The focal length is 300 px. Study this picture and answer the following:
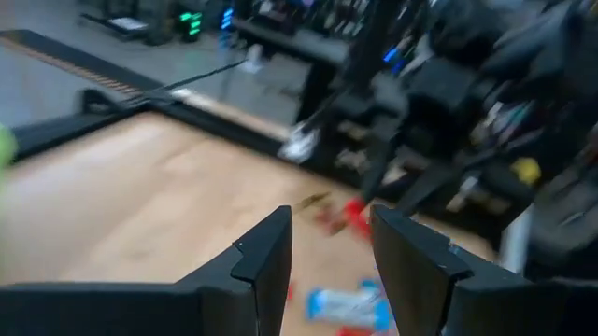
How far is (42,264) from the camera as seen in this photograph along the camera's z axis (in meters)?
0.28

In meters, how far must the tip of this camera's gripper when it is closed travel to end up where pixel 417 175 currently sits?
0.22

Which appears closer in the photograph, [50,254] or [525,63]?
[525,63]

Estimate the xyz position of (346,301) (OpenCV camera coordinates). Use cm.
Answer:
(5.2, 15.0, 34.7)

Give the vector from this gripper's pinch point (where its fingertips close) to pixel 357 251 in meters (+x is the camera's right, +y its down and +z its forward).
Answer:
(0.074, 0.101, 0.340)

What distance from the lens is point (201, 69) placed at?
373.6 cm

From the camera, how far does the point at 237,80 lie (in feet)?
12.69

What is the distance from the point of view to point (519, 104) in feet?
0.86

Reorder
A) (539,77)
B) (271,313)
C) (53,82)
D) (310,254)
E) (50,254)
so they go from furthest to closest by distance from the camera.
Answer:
(53,82)
(310,254)
(50,254)
(539,77)
(271,313)

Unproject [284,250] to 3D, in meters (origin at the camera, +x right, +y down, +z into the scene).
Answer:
(-0.005, 0.023, 0.087)

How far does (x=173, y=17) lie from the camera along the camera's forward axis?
14.265 feet

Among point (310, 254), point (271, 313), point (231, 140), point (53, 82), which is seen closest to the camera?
point (271, 313)

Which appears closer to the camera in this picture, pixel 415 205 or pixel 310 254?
pixel 415 205

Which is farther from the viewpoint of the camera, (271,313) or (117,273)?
(117,273)

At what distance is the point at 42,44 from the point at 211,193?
3.44 metres

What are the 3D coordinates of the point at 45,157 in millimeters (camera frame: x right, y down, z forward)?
(-337, -18, 395)

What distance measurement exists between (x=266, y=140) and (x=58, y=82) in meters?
2.52

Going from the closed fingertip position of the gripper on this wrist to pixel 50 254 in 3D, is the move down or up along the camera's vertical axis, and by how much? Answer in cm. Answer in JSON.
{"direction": "down", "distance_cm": 6.2}

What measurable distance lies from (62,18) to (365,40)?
14.970ft

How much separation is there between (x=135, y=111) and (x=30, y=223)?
12.12 inches

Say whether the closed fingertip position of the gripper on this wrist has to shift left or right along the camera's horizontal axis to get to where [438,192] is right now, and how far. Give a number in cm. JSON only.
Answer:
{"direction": "right", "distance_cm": 10.9}

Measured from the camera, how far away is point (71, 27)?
11.205 ft

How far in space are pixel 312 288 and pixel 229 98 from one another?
10.162 feet

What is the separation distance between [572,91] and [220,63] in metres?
4.45

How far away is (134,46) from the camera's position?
11.842ft

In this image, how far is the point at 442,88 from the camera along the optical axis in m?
0.23

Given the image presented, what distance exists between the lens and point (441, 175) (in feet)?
0.82
